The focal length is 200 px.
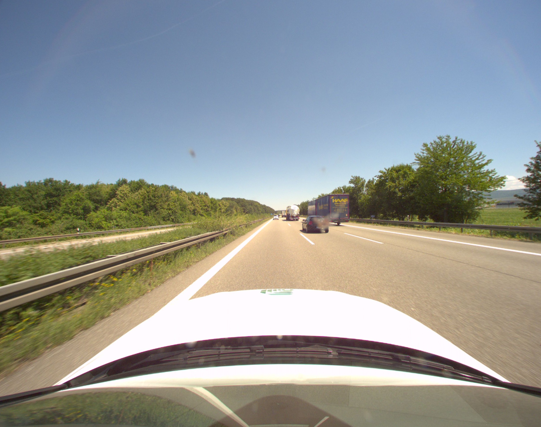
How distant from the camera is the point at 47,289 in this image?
113 inches

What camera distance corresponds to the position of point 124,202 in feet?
176

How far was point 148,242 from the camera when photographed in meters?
6.58

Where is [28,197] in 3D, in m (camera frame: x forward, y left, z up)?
(53.90, 65.50, 3.92)

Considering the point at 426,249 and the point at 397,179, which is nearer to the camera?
the point at 426,249

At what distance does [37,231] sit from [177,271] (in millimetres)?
28225

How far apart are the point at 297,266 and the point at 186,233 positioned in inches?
209

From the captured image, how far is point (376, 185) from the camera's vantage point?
33.8 m

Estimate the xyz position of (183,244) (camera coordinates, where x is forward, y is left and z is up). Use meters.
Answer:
(7.14, 3.20, -1.12)

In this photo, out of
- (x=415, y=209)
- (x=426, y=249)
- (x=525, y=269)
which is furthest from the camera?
(x=415, y=209)

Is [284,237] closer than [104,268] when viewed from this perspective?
No

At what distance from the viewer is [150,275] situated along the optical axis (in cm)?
501

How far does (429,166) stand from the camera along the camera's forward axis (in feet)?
74.3

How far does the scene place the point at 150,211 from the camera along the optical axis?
42525 mm

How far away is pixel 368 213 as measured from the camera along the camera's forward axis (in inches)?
1456

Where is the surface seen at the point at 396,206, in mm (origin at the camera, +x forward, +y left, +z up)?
(30729, -18503, 866)

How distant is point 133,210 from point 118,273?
5782 centimetres

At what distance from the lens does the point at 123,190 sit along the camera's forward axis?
188 feet

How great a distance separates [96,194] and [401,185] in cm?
7195

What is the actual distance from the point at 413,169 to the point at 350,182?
69.9 feet

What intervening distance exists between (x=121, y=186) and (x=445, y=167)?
75028 millimetres

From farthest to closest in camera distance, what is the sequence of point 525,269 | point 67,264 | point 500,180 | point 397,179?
point 397,179
point 500,180
point 525,269
point 67,264

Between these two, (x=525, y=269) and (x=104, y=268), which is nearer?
(x=104, y=268)
